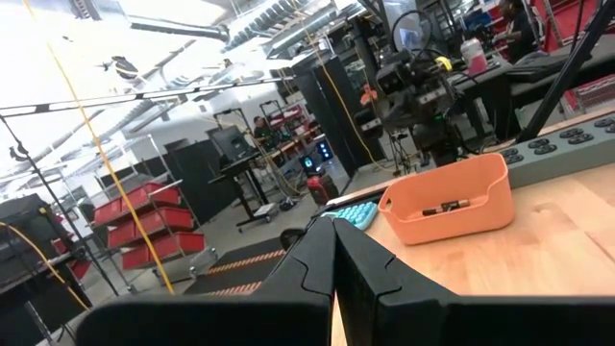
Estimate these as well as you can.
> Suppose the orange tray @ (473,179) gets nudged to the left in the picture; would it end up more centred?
Yes.
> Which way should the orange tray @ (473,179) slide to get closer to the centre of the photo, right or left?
Left.
